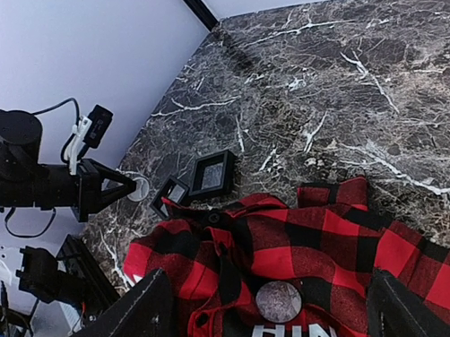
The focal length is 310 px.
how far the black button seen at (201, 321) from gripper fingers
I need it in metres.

about 0.174 metres

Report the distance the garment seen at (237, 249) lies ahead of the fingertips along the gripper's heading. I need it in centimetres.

about 14.1 centimetres

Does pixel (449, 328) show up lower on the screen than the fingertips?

yes

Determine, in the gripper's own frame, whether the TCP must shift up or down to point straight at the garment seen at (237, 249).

down

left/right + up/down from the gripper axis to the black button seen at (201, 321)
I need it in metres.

left by 0.058 metres, then down by 0.150 metres

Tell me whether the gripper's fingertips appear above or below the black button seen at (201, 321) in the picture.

above

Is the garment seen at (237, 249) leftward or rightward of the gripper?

left

